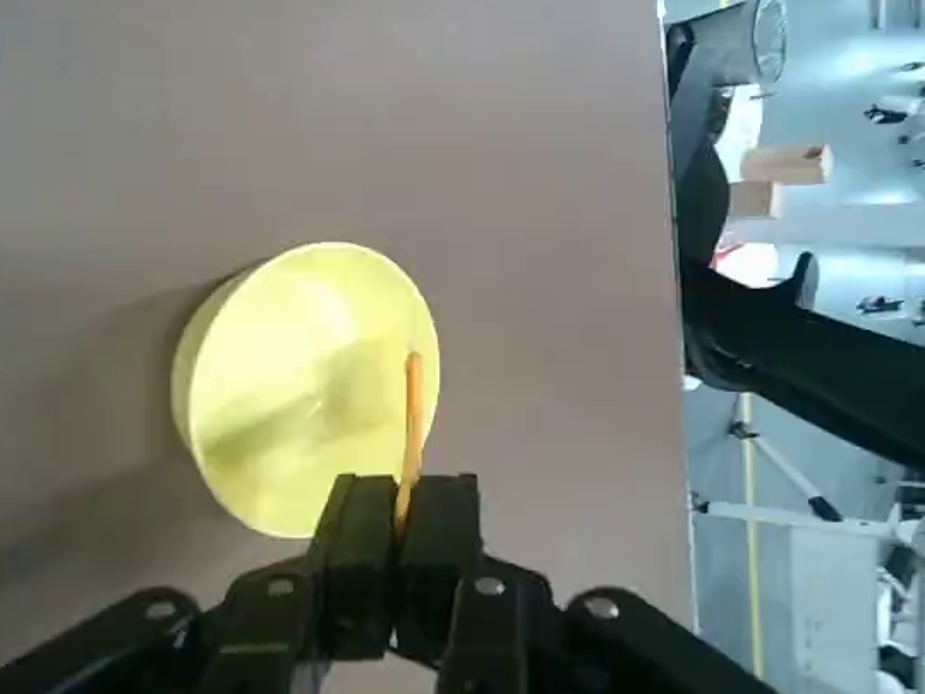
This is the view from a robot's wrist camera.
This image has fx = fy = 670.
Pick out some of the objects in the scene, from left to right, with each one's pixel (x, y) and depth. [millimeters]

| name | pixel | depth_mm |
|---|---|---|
| yellow bowl | [289, 378] | 300 |
| cardboard box | [749, 200] | 1738 |
| cardboard box | [812, 164] | 1887 |

